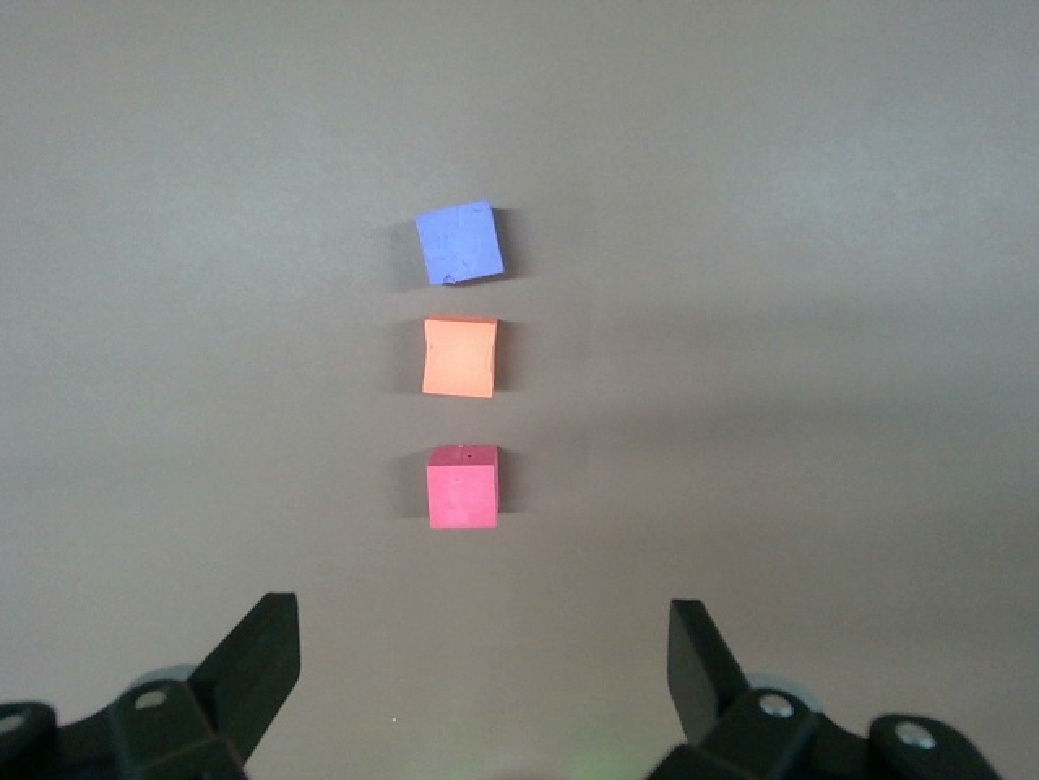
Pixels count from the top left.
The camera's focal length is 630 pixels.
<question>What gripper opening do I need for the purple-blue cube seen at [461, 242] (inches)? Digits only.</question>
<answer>2.5</answer>
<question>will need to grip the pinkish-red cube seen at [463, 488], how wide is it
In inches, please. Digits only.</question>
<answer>2.5</answer>
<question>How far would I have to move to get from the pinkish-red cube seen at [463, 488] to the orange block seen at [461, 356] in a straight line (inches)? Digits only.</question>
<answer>4.6</answer>
